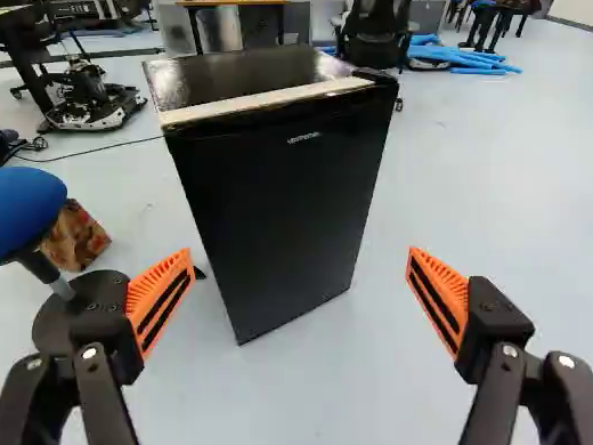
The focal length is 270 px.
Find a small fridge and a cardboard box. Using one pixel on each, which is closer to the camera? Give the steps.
Small fridge: at (279, 185), depth: about 54.8 cm
Cardboard box: at (74, 236), depth: about 105.0 cm
Comparison: 54.8 < 105.0
Closer: small fridge
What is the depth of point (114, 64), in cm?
339.2
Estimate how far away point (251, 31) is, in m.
2.99
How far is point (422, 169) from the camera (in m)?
1.67
